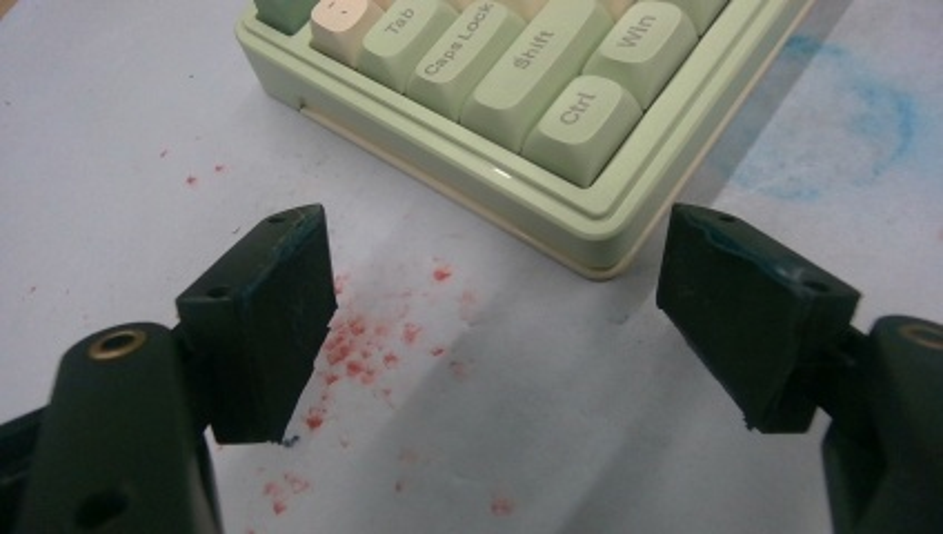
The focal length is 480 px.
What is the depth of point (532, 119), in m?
0.109
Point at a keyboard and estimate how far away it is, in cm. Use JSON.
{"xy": [552, 105], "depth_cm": 10.6}
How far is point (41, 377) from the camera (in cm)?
15.8
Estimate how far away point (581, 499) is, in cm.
10.0
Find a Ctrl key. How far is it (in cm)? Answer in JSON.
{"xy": [588, 123], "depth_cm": 10.1}
